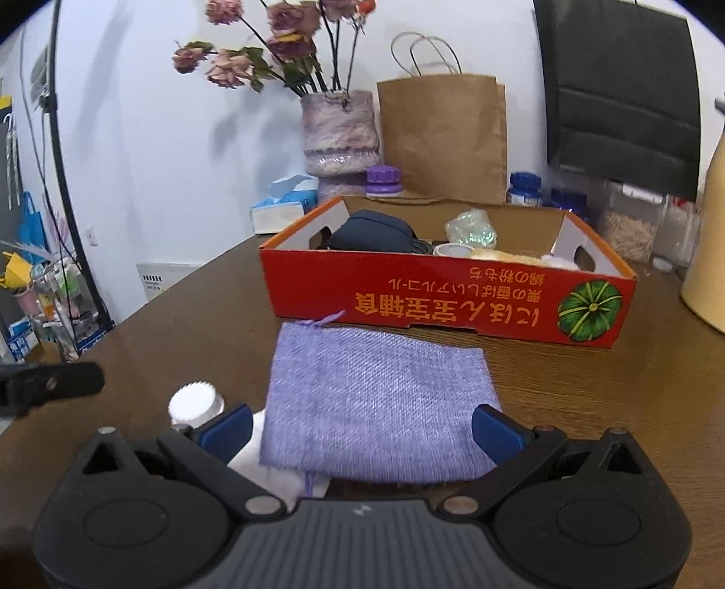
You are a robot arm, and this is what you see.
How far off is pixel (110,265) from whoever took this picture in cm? ~113.3 cm
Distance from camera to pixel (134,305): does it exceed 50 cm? yes
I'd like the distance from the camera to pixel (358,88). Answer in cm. ~51.6 cm
